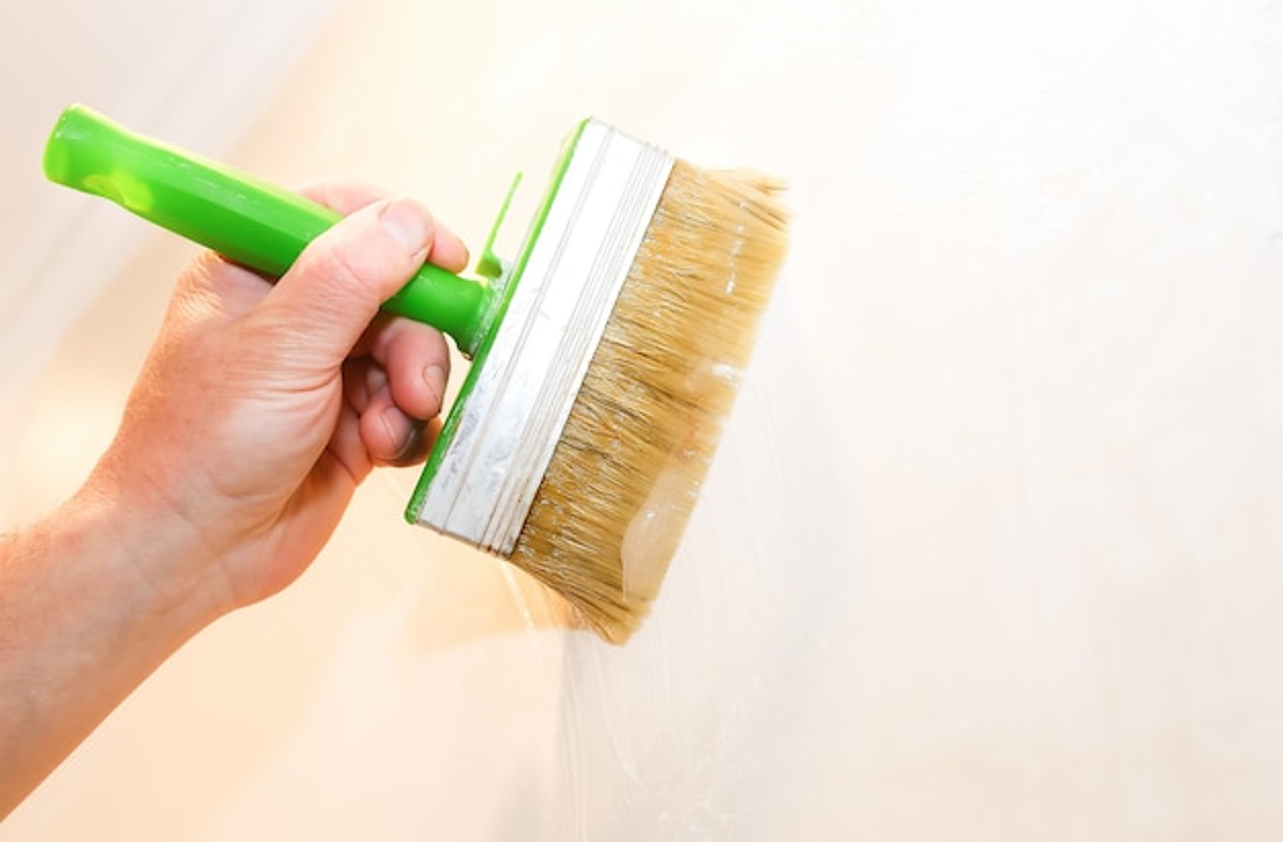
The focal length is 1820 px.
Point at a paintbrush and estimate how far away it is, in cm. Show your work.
Pixel: (535, 339)
Edges: (62, 117), (720, 431)
Apparent size = sqrt((720 - 62)^2 + (431 - 117)^2) = 729 px
True size: about 22.0 cm
Distance from the camera = focal length * true size / apparent size = 1820 * 22.0 / 729 = 54.9 cm
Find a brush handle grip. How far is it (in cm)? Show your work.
Pixel: (236, 212)
Edges: (52, 134), (482, 318)
Apparent size = sqrt((482 - 52)^2 + (318 - 134)^2) = 468 px
True size: about 13.5 cm
Distance from the camera = focal length * true size / apparent size = 1820 * 13.5 / 468 = 52.5 cm
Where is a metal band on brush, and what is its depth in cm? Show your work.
Pixel: (546, 339)
Edges: (464, 539), (632, 138)
Apparent size = sqrt((632 - 464)^2 + (539 - 138)^2) = 435 px
True size: about 12.9 cm
Distance from the camera = focal length * true size / apparent size = 1820 * 12.9 / 435 = 54.0 cm
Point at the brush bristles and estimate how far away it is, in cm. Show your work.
Pixel: (654, 398)
Edges: (576, 611), (740, 173)
Apparent size = sqrt((740 - 576)^2 + (611 - 173)^2) = 468 px
True size: about 14.3 cm
Distance from the camera = focal length * true size / apparent size = 1820 * 14.3 / 468 = 55.6 cm
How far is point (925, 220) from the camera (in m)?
0.519
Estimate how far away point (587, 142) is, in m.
0.539
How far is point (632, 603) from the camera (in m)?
0.557
